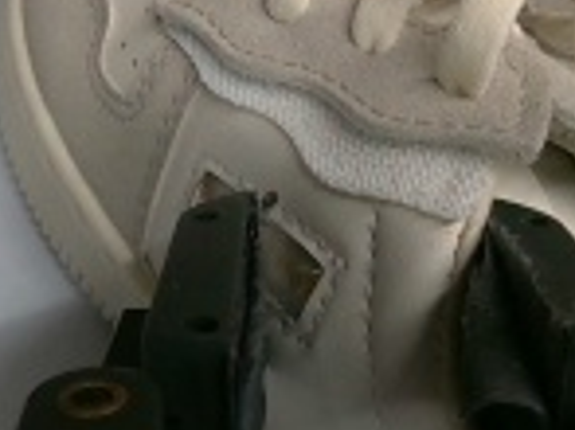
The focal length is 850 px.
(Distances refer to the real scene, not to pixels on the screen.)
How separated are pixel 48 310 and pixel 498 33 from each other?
0.083m

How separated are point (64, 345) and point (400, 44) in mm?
73

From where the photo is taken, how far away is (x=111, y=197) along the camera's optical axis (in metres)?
0.123

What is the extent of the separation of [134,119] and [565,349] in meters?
0.068

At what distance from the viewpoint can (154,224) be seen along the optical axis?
114 mm

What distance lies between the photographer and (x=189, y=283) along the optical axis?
8.3 centimetres

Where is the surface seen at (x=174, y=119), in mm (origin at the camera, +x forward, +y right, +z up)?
(112, -15, 13)

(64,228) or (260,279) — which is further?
(64,228)

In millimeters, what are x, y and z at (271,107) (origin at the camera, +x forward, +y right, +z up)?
(100, -2, 13)

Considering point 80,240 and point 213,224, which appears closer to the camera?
point 213,224

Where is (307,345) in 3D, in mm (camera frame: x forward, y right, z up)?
(98, 2, -15)

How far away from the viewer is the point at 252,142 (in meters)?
0.101

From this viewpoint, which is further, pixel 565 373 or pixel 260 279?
pixel 260 279

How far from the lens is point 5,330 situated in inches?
5.29

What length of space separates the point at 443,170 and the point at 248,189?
0.076 ft

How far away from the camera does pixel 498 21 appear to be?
99mm

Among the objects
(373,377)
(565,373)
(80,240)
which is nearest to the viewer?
(565,373)

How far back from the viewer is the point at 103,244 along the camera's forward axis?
0.396ft

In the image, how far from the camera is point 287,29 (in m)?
0.105

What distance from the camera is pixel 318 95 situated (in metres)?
0.099

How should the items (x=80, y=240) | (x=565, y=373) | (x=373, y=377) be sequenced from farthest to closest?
1. (x=80, y=240)
2. (x=373, y=377)
3. (x=565, y=373)
